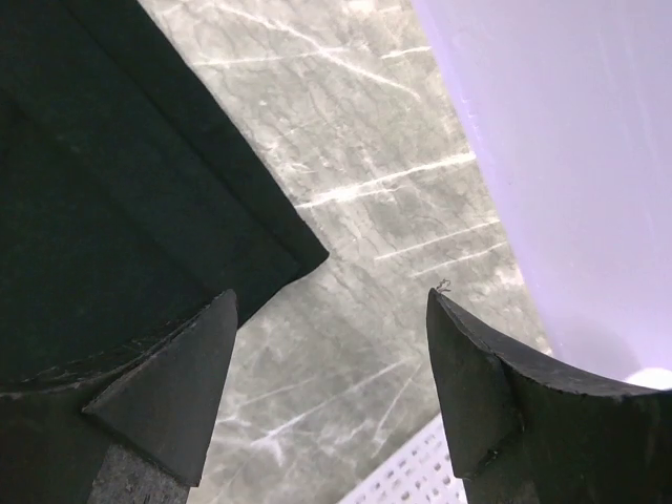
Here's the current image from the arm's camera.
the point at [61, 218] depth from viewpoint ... 17.7 cm
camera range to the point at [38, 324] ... 18.0 cm
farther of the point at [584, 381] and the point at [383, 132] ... the point at [383, 132]
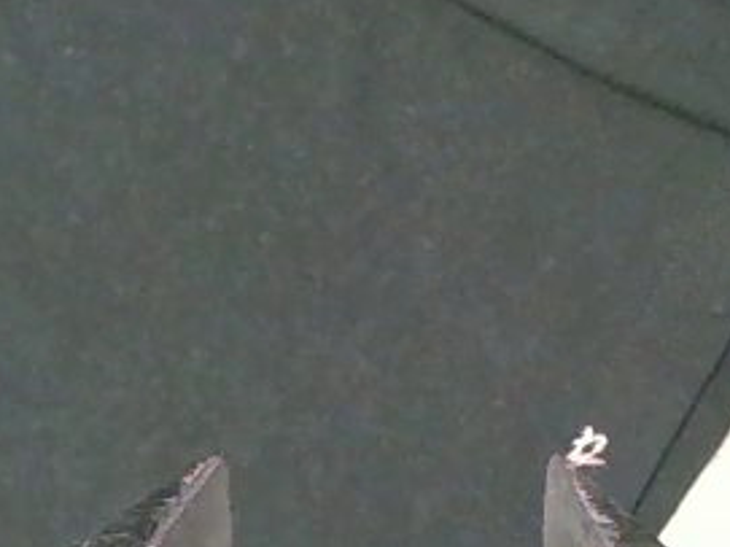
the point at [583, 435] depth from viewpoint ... 25.3 cm
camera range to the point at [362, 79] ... 27.2 cm
